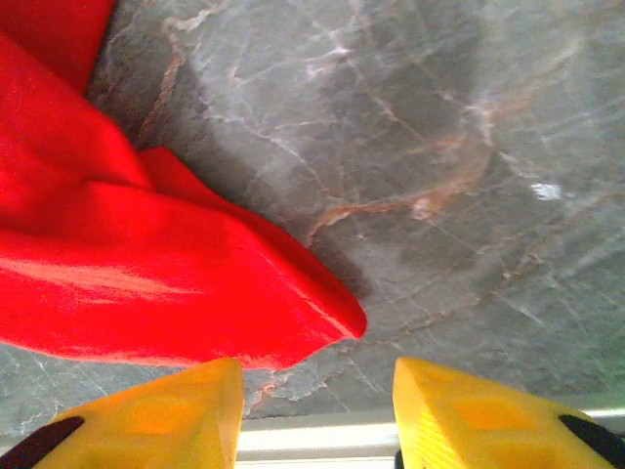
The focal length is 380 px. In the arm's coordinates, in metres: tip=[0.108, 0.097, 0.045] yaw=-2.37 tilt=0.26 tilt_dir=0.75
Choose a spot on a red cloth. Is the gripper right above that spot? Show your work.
Red cloth: pixel (129, 266)
Where the gripper would land: (338, 313)
Error right in the image ~ -0.054 m
Error up in the image ~ 0.020 m
Image right, in the arm's axes = (cos(yaw), sin(yaw)) = (cos(-2.37), sin(-2.37)) = (-0.717, -0.697)
Image up, in the arm's axes = (-sin(yaw), cos(yaw)) = (0.697, -0.717)
Move = error right * image right + error up * image up = -0.054 * (-0.717, -0.697) + 0.020 * (0.697, -0.717) = (0.053, 0.023) m
Target = tip + move = (0.108, 0.097) + (0.053, 0.023) = (0.161, 0.120) m
Length of the move = sqrt(0.053**2 + 0.023**2) = 0.058 m
Lined up (within 0.02 m)? 0.058 >= 0.02, so no
